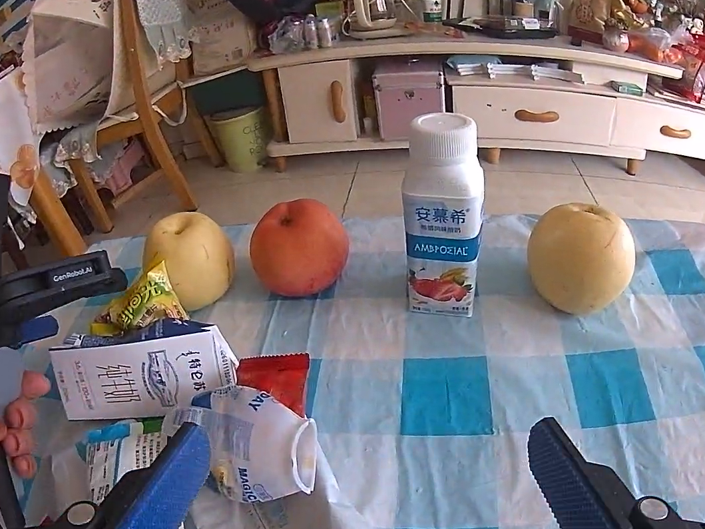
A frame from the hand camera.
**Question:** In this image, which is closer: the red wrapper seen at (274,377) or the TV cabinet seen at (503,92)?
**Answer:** red wrapper

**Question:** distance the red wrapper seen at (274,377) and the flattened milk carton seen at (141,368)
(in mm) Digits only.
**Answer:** 91

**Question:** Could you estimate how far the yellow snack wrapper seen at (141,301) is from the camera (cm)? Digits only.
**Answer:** 26

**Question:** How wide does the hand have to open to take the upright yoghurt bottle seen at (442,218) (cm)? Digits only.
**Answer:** 5

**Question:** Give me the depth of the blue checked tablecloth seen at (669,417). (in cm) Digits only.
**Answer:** 21

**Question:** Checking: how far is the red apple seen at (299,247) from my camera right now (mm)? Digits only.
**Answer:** 289

